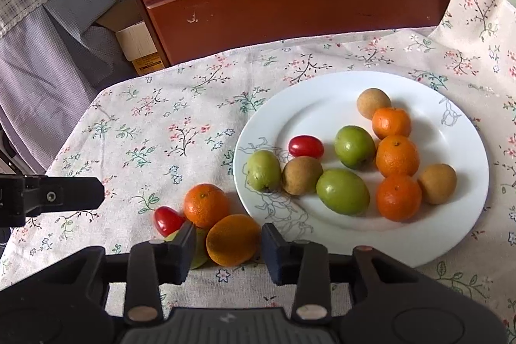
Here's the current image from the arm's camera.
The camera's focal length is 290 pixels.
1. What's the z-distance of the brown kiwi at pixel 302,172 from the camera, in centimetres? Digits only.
18.1
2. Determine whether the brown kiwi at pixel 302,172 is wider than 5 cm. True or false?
false
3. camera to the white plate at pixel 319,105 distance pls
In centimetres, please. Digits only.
25.5
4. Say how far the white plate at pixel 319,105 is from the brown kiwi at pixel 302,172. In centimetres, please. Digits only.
10.2
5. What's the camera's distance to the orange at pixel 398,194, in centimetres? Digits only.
14.6
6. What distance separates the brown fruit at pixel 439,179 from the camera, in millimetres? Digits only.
143
